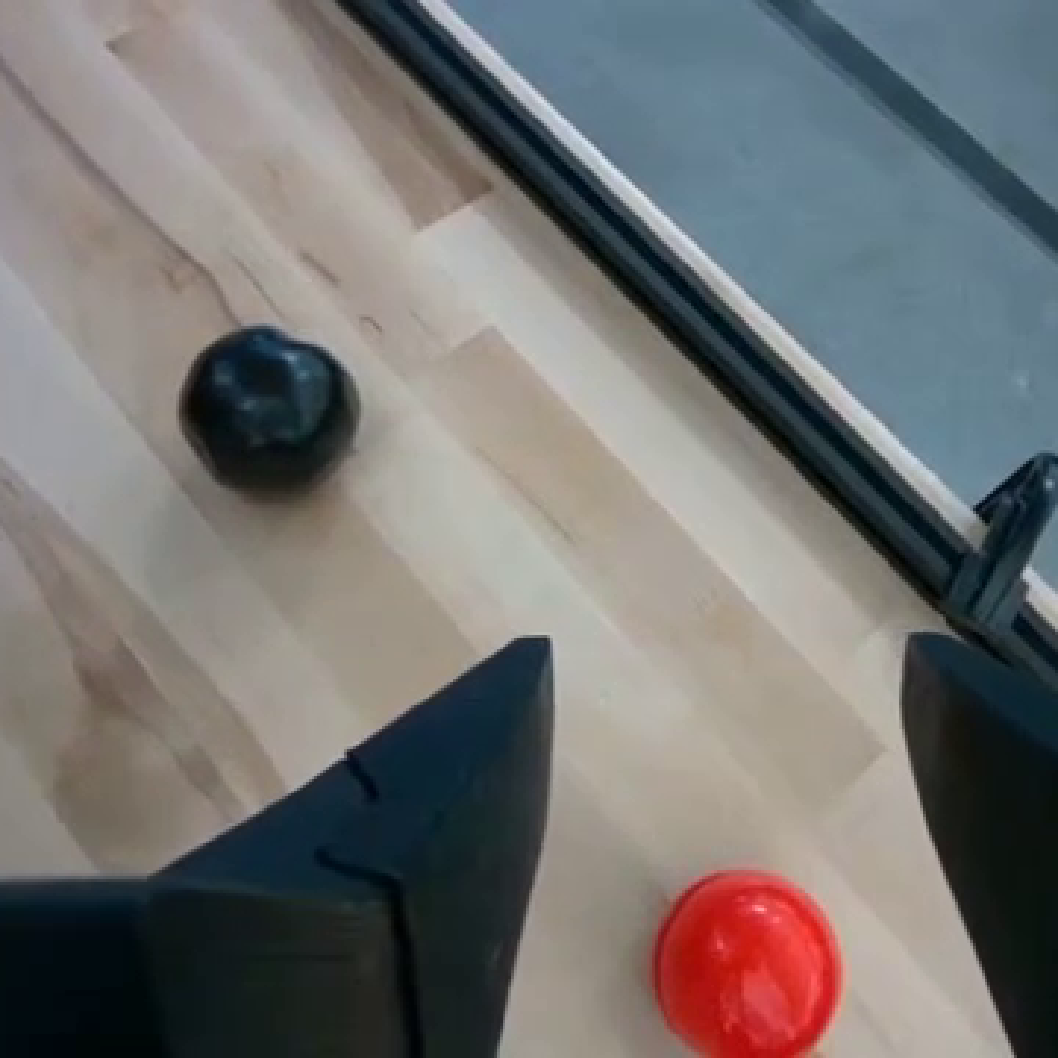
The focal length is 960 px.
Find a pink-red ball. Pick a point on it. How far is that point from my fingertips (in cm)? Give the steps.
Where the fingertips would meet: at (751, 686), depth ≈ 10.9 cm
Pink-red ball: at (747, 965), depth ≈ 27.0 cm
Ahead = object depth - fingertip depth = 27.0 - 10.9 = 16.1 cm
Right of the fingertips ≈ 1.5 cm
Down from the fingertips ≈ 10.7 cm
Total distance = √(ahead² + right² + down²) = √(16.1² + 1.5² + 10.7²) = 19.4 cm
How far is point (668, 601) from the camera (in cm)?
35.2
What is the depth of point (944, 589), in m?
0.353
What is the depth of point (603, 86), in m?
1.598
